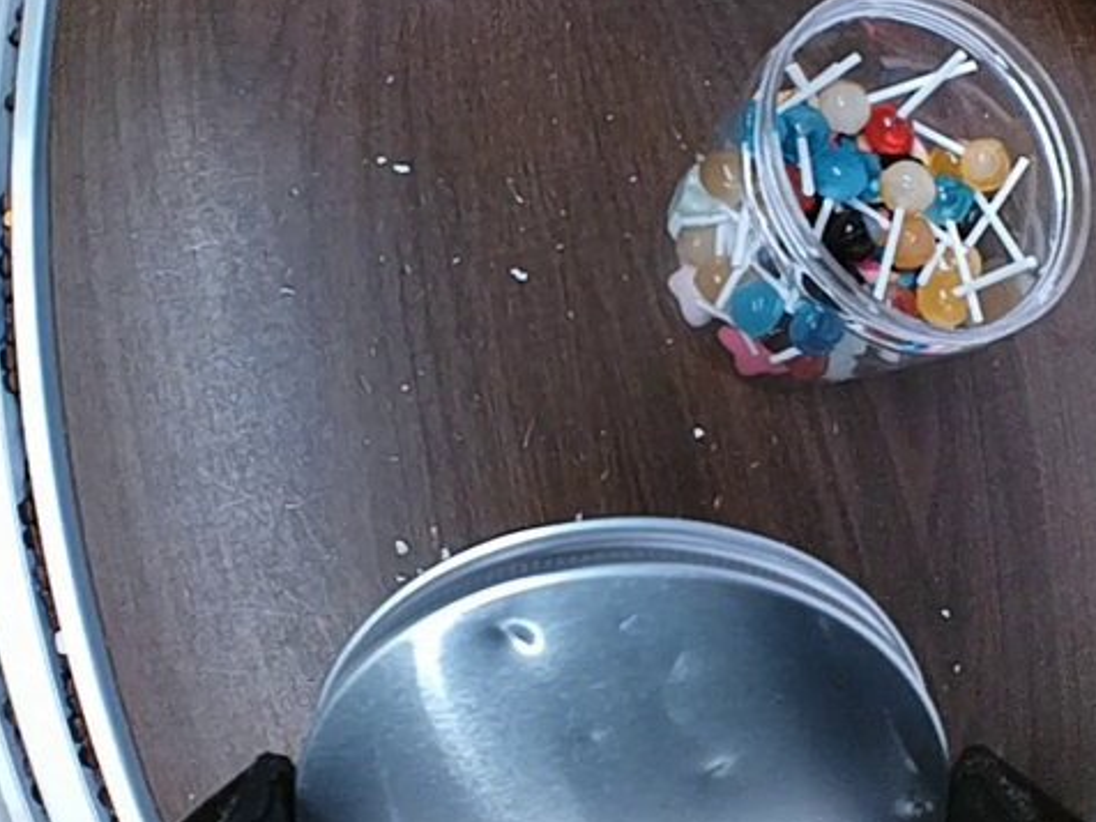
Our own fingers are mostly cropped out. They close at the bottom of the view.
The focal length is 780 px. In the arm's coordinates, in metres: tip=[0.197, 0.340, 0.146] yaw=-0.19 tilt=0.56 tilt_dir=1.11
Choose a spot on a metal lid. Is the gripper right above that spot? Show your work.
Metal lid: at (643, 749)
Where the gripper would land: (625, 806)
Gap right in the picture ≈ 0.001 m
Gap up in the picture ≈ 0.012 m
Picture right, in the arm's axes = (cos(yaw), sin(yaw)) = (cos(-0.19), sin(-0.19)) = (0.982, -0.189)
Picture up, in the arm's axes = (-sin(yaw), cos(yaw)) = (0.189, 0.982)
Move = gap right × picture right + gap up × picture up = 0.001 × (0.982, -0.189) + 0.012 × (0.189, 0.982) = (0.003, 0.012) m
Target = tip + move = (0.197, 0.340) + (0.003, 0.012) = (0.200, 0.352) m
Distance to move = √(0.003² + 0.012²) = 0.012 m
Lined up (within 0.02 m)? 0.012 < 0.02, so yes
